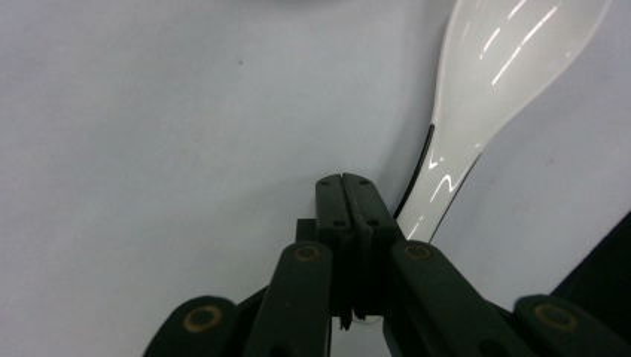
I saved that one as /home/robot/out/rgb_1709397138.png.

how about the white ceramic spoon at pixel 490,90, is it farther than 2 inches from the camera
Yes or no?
yes
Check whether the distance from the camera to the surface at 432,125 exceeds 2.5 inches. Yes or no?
yes
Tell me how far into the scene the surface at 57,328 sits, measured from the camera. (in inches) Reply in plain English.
I'd say 4.2 inches.
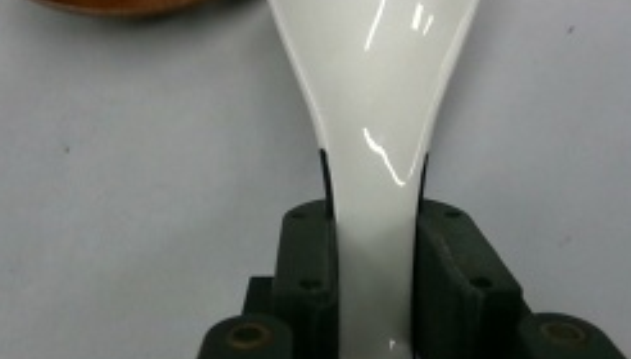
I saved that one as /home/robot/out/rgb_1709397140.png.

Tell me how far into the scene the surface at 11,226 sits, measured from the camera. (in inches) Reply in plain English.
Close to 4.8 inches.
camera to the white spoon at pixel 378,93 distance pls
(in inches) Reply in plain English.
Looks like 3.4 inches.
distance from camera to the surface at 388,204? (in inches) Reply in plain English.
The depth is 3.5 inches.
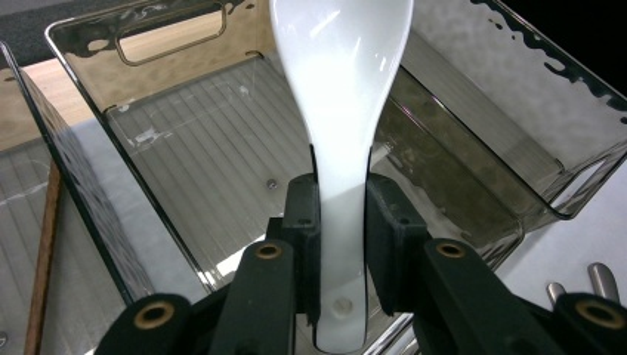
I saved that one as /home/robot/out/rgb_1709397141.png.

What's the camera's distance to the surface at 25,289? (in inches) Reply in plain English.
7.4 inches from the camera.
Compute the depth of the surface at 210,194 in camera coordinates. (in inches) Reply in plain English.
Maybe 9.2 inches.
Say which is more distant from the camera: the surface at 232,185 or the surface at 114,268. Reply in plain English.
The farther one is the surface at 232,185.
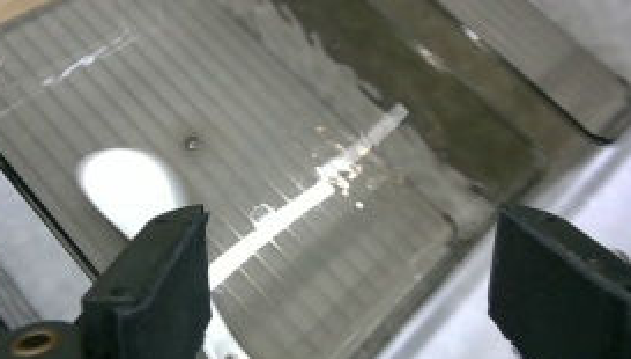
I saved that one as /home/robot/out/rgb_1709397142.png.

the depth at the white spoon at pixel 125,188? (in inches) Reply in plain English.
It's about 9.1 inches away.
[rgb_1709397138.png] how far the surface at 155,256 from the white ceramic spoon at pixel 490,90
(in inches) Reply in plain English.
Approximately 5.0 inches.
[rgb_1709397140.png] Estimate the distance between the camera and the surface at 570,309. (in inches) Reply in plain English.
It's roughly 4.8 inches from the lens.
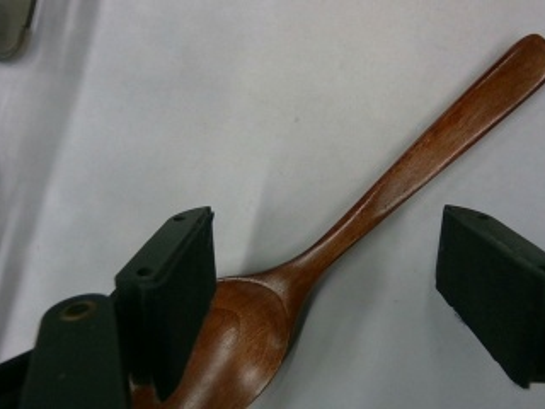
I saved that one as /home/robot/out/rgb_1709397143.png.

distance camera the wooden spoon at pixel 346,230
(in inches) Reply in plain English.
Maybe 4.7 inches.
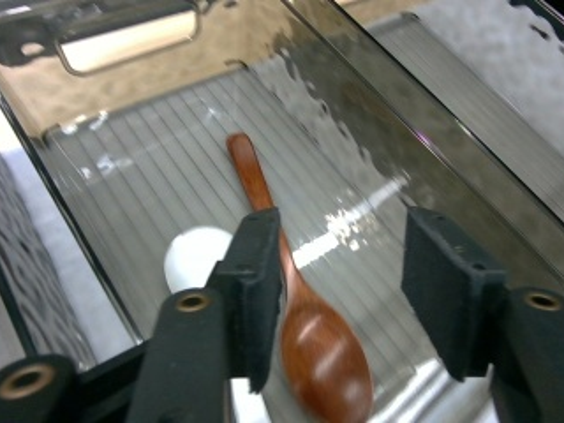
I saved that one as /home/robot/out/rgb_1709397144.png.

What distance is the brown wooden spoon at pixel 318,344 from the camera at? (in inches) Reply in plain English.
The camera is 7.4 inches from the brown wooden spoon at pixel 318,344.
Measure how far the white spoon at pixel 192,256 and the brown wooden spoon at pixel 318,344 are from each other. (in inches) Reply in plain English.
Approximately 3.1 inches.
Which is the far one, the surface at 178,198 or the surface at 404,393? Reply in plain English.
It would be the surface at 178,198.
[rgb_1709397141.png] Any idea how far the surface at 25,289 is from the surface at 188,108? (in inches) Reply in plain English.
About 6.3 inches.
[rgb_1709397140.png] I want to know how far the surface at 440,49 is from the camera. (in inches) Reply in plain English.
I'd say 3.4 inches.
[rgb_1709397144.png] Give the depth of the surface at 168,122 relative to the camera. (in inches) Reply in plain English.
About 10.4 inches.
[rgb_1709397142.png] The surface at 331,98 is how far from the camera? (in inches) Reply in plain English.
Somewhere near 11.2 inches.
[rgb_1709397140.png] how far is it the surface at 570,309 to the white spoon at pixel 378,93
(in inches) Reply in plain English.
Straight line: 2.9 inches.
